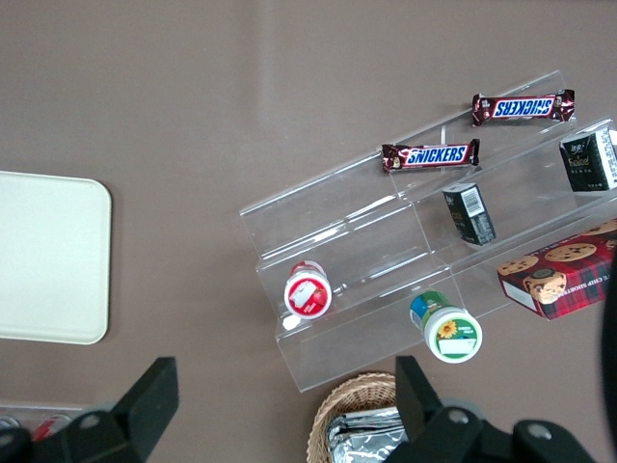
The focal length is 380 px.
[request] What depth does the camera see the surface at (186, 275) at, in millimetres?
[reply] About 590 millimetres
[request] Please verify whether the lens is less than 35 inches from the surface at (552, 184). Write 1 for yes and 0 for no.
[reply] 1
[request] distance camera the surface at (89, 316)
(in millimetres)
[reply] About 594 millimetres
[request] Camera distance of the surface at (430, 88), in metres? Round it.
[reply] About 0.57 metres
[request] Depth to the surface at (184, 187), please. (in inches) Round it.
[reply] About 23 inches
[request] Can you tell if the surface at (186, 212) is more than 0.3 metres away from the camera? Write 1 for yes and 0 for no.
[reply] 1
